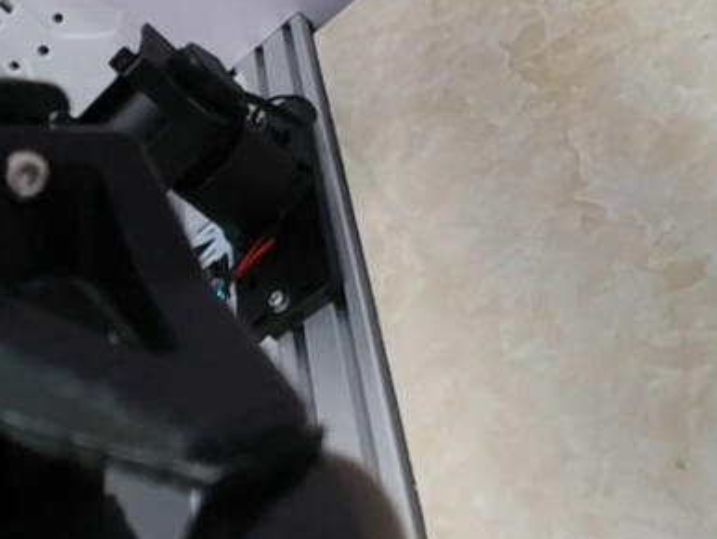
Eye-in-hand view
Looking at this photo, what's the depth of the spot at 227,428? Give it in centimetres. 9.2cm from the camera.
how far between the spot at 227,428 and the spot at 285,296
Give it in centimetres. Roughly 42.8cm in a straight line.
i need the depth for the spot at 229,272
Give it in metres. Depth: 0.593m.
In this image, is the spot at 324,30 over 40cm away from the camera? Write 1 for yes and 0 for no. 1
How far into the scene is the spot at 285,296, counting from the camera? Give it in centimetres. The camera is 52.0cm from the spot at 285,296.
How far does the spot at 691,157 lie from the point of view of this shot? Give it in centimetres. The depth is 39.9cm.
